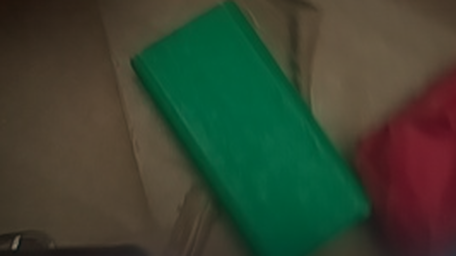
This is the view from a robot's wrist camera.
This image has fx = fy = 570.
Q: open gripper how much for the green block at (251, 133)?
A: 0.032 meters
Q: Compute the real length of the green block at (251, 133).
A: 0.064 meters
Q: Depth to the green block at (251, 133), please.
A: 0.138 meters
